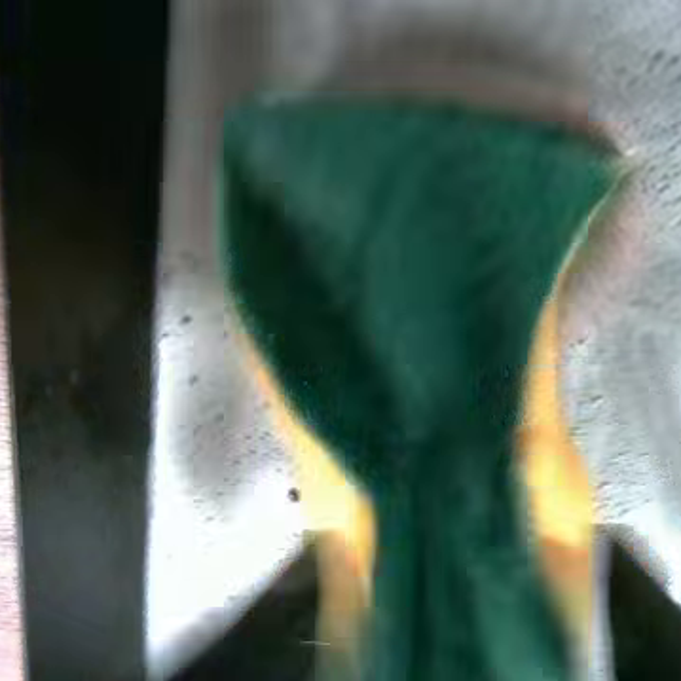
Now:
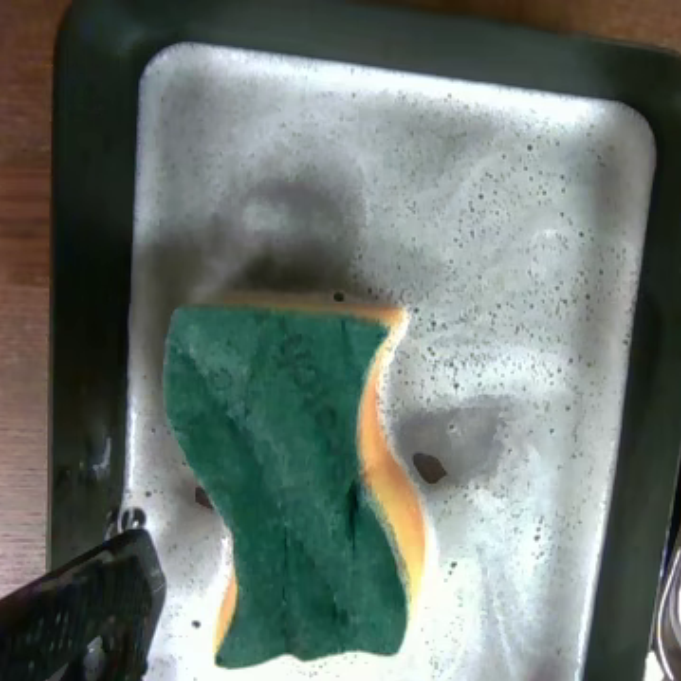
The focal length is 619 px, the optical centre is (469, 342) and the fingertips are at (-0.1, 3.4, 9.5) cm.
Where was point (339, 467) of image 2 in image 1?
[494, 416]
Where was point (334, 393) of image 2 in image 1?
[502, 289]
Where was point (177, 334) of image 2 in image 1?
[234, 156]
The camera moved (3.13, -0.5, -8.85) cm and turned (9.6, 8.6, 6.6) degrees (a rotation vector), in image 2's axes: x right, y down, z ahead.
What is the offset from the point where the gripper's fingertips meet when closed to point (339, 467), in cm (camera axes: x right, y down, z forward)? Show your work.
Match in image 1: (494, 416)
Lens distortion: small
Corrected for the turn = (494, 416) rotated by (-9.6, -8.6, -6.6) degrees = (415, 527)
Parallax in x = 415 − 339 = 76 px
Pixels from centre = 415 − 469 = -54 px
Depth = (focal length × move right − pixels from centre × move ahead) / parallax = (619 × 3.13 − (-54) × (-8.85)) / 76 = (1937.47 − 477.9) / 76 = 1459.57 / 76 = 19.2 cm
Right of the camera = (x − centre x) × depth / focal length = (339 − 469) × 19.2 / 619 = -4.0 cm
Down from the camera = (y − centre y) × depth / focal length = (467 − 342) × 19.2 / 619 = 3.9 cm
Offset = (right, down, depth) − fingertips = (-4.0, 3.9, 19.2) − (-0.1, 3.4, 9.5) = (-3.9, 0.5, 9.7) cm
Would closing now pinch that exact spot? no
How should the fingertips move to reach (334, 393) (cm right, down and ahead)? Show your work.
Match in image 1: (502, 289)
Lens distortion: small
Corrected for the turn = (502, 289) rotated by (-9.6, -8.6, -6.6) degrees = (409, 395)
Parallax in x = 409 − 334 = 75 px
Pixels from centre = 409 − 469 = -60 px
Depth = (focal length × move right − pixels from centre × move ahead) / parallax = (619 × 3.13 − (-60) × (-8.85)) / 75 = (1937.47 − 531) / 75 = 1406.47 / 75 = 18.8 cm
Right of the camera = (x − centre x) × depth / focal length = (334 − 469) × 18.8 / 619 = -4.1 cm
Down from the camera = (y − centre y) × depth / focal length = (393 − 342) × 18.8 / 619 = 1.5 cm
Offset = (right, down, depth) − fingertips = (-4.1, 1.5, 18.8) − (-0.1, 3.4, 9.5) = (-4.0, -1.9, 9.3) cm
Would closing now pinch that exact spot? no
